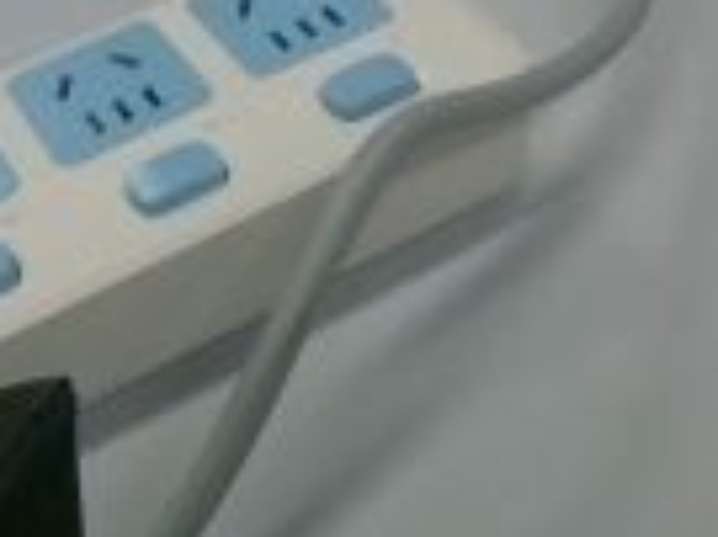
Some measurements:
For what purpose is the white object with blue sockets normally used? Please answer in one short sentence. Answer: It is normally used to supply electricity to several devices from a single outlet.
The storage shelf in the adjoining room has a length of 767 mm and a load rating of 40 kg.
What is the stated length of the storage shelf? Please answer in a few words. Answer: 767 mm
how far is the power strip at (71, 215) from the point at (396, 316) in real life Answer: 0.07 m.
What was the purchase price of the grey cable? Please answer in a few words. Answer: The photo cannot tell.
depth from camera for the point at (2, 348) Answer: 0.20 m.
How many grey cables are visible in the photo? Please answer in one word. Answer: One
